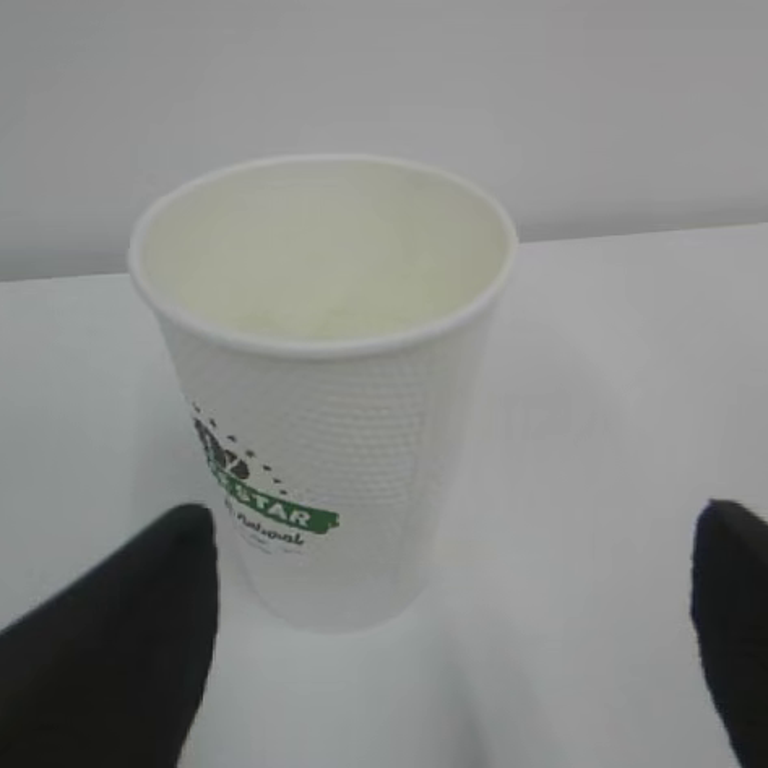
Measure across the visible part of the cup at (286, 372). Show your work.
Physical size ≈ 10.7 cm
Edge pixels: (238, 540), (349, 157)
Size in pixels = sqrt((349 - 238)^2 + (540 - 157)^2) = 399 px
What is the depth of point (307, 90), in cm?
36.4
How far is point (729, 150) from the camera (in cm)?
43.7
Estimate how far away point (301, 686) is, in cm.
22.0
